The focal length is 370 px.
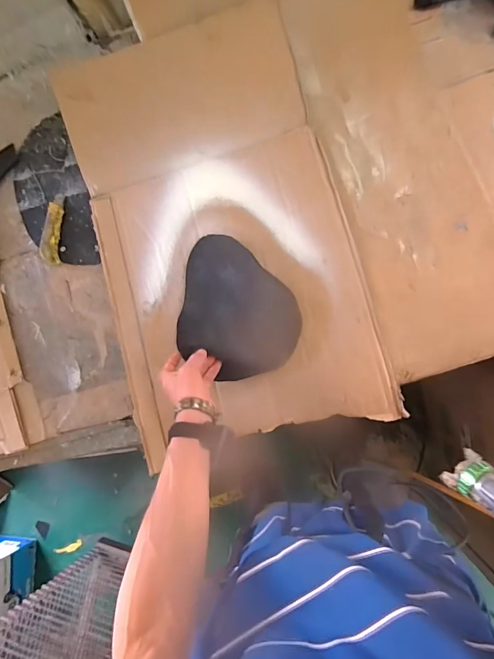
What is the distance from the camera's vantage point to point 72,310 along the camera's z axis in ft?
2.436

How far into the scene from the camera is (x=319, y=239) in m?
0.682

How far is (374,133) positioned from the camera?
696mm

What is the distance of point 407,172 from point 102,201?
23.30 inches

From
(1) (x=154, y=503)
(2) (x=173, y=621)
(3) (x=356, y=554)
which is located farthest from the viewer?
(1) (x=154, y=503)

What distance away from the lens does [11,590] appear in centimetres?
140.5

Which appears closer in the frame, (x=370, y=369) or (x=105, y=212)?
(x=370, y=369)

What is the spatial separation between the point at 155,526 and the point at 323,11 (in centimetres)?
94.0

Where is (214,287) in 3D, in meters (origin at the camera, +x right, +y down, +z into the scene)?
(-0.060, -0.078, 0.678)

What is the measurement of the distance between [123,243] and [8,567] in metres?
1.440

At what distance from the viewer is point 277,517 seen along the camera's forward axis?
525mm

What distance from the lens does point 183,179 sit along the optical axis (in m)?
0.735

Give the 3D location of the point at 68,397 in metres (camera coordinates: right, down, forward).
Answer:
(-0.360, 0.137, 0.735)

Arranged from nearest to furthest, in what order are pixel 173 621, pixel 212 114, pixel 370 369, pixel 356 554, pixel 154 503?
pixel 173 621, pixel 356 554, pixel 154 503, pixel 370 369, pixel 212 114

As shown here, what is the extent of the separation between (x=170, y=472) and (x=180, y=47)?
776mm

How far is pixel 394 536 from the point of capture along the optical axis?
0.460m

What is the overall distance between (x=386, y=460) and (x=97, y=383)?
1104mm

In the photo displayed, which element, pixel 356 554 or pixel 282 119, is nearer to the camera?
pixel 356 554

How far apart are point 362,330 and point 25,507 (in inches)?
66.62

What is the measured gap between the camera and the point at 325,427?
4.524ft

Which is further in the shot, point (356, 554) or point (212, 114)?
point (212, 114)

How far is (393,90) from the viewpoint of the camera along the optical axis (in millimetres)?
704

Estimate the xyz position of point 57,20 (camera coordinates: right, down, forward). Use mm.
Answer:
(-393, -639, 768)
